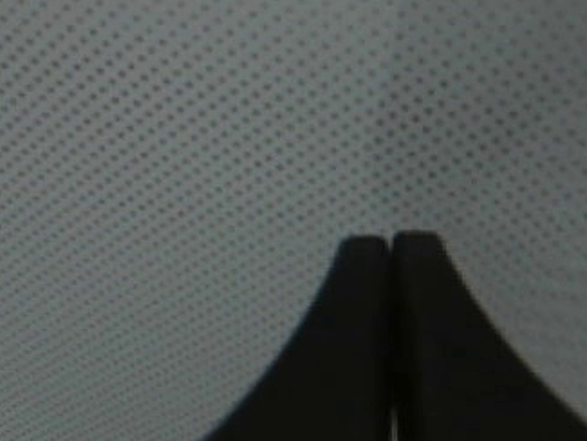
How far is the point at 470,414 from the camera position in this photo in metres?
0.08

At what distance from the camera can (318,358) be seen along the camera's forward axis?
88mm

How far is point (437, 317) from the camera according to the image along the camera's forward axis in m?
0.10

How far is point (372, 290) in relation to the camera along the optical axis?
0.10 meters

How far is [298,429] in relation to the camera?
0.08 meters
